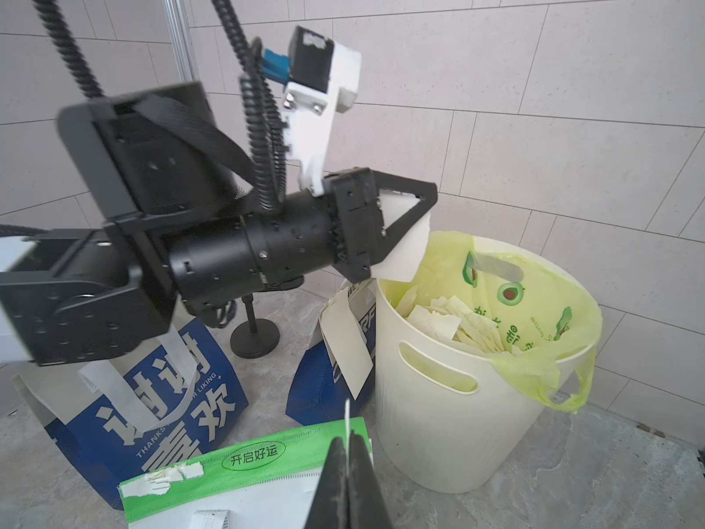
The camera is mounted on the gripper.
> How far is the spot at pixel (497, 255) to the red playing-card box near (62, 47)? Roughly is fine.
The camera can't see the red playing-card box from here.
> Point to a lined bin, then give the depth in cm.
(439, 435), 37 cm
